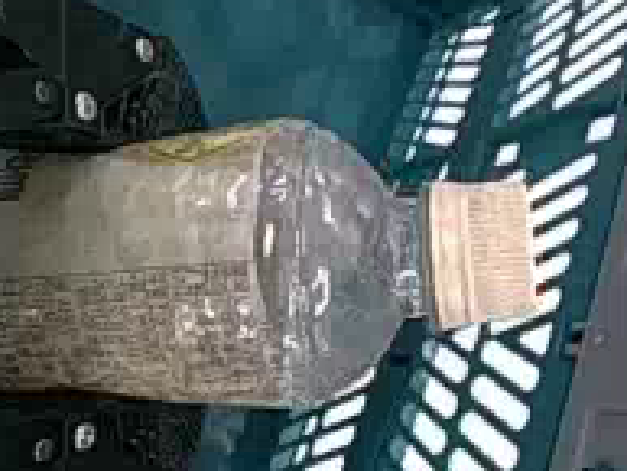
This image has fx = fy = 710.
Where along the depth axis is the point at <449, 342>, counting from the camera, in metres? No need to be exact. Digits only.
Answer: 0.27
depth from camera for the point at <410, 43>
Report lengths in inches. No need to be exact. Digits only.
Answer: 17
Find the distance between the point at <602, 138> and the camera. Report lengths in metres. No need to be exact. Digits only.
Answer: 0.26
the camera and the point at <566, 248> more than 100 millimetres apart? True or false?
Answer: True
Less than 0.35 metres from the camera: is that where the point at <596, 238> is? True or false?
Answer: True
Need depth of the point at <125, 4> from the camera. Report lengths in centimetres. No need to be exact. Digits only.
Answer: 36
